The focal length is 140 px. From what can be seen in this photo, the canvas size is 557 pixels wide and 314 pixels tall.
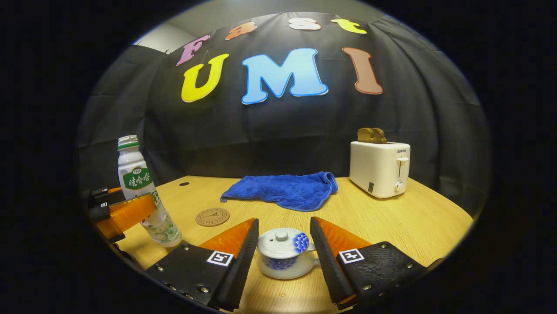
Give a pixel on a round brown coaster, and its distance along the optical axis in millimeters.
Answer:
(212, 216), 278 millimeters

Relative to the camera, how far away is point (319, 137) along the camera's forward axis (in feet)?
1.754

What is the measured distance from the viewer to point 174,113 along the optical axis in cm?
60.3

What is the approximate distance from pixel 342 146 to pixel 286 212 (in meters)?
0.389

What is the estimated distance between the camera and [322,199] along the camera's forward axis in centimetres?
32.5

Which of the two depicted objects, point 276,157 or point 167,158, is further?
point 167,158

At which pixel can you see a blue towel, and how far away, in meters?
[283, 189], 0.396 meters

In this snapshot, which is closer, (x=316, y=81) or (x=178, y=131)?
(x=316, y=81)

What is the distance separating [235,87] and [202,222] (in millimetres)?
630

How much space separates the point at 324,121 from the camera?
518 millimetres

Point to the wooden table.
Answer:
(413, 222)

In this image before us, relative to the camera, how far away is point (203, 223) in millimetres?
245

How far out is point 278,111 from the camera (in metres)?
0.540

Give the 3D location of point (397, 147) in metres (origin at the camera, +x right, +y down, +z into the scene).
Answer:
(0.288, -0.037, 0.246)

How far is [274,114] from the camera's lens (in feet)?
1.788

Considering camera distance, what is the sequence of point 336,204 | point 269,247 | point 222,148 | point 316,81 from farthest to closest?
point 222,148 > point 316,81 > point 336,204 > point 269,247

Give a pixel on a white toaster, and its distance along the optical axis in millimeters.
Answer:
[380,168], 279 millimeters

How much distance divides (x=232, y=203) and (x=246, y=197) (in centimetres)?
4.5

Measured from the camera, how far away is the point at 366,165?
1.152 ft

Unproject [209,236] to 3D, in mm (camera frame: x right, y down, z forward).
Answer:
(-132, 161, 203)

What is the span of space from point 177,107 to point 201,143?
0.322m
